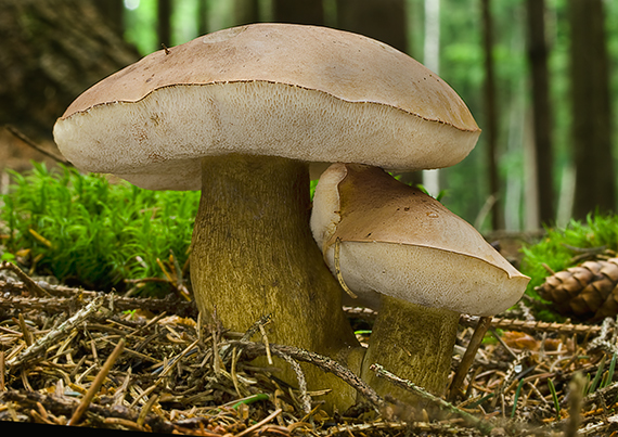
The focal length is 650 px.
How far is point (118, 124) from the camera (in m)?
0.168
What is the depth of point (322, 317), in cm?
19.5
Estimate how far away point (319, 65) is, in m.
0.161
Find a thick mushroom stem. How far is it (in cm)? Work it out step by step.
Pixel: (269, 262)
Edge pixels: (215, 156), (340, 408)
Size in the image = sqrt((340 - 215)^2 + (408 - 156)^2) = 281 px
Real size: about 8.5 cm
Distance from the camera = focal length * real size / size in the image = 650 * 8.5 / 281 = 19.7 cm
